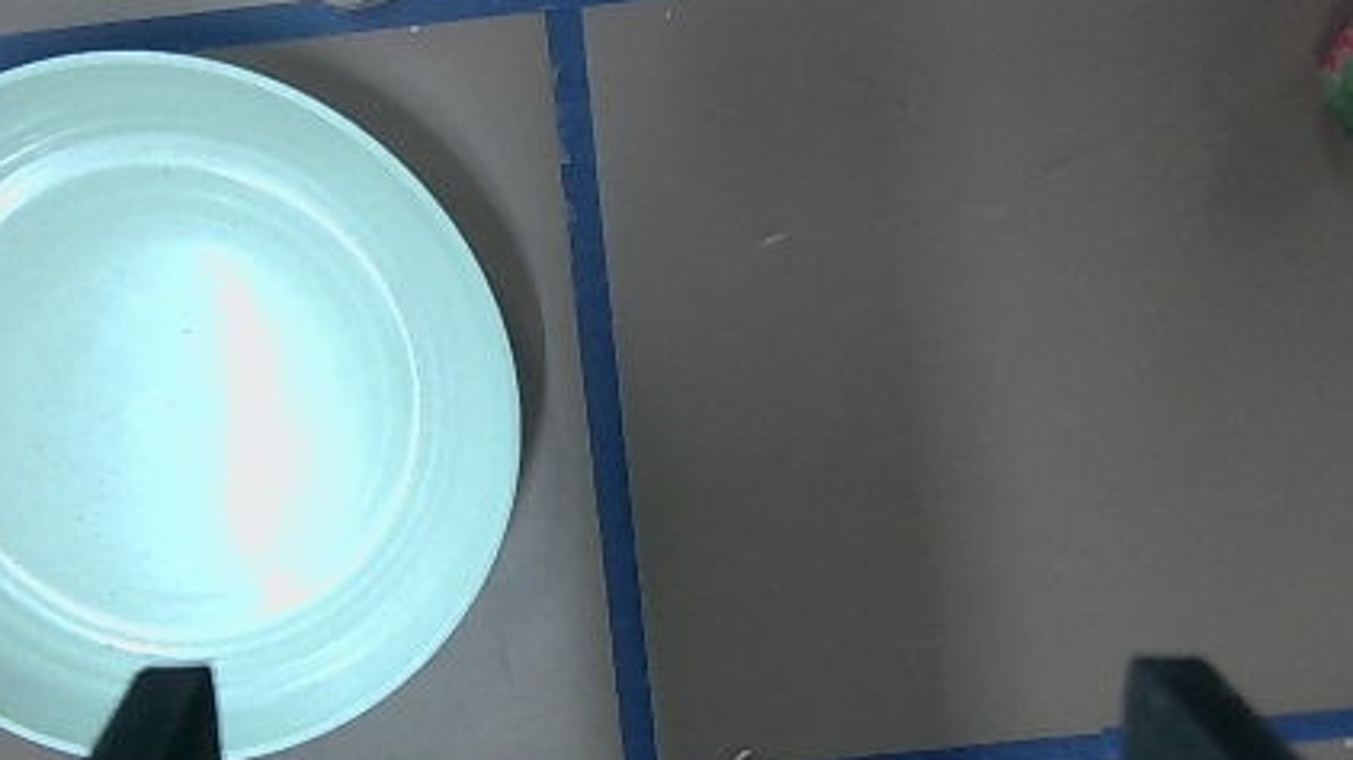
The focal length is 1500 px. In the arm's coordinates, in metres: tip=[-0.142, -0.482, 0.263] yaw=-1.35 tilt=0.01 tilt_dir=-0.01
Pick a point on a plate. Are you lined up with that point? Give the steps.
Plate: pixel (145, 367)
Spot straight below the gripper: (620, 286)
Offset right in the picture ≈ -0.134 m
Offset up in the picture ≈ -0.020 m
Picture right, in the arm's axes = (cos(yaw), sin(yaw)) = (cos(-1.35), sin(-1.35)) = (0.219, -0.976)
Picture up, in the arm's axes = (-sin(yaw), cos(yaw)) = (0.976, 0.219)
Move = offset right × picture right + offset up × picture up = -0.134 × (0.219, -0.976) + (-0.020) × (0.976, 0.219) = (-0.049, 0.126) m
Goal = tip + move = (-0.142, -0.482) + (-0.049, 0.126) = (-0.191, -0.356) m
Length of the move = √((-0.049)² + 0.126²) = 0.135 m
Lined up (within 0.02 m)? 0.135 ≥ 0.02, so no
